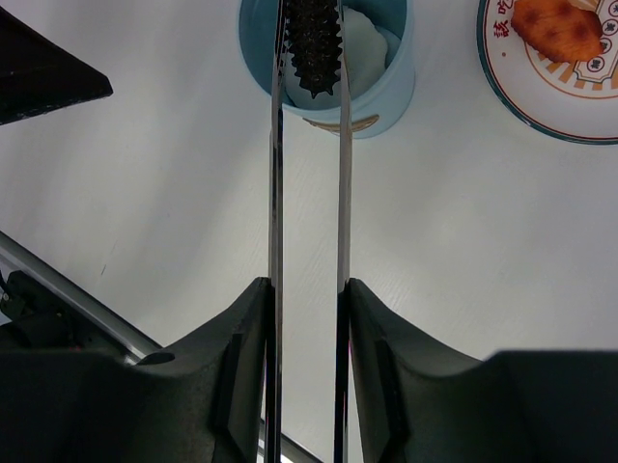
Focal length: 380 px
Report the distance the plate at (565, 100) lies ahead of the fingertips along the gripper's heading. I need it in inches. 8.0 in
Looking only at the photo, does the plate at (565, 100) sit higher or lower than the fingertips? higher
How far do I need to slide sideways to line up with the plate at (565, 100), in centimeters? 21.2 cm right
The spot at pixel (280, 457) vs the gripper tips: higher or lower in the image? lower
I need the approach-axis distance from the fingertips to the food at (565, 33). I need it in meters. 0.225 m
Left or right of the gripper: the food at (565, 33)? right
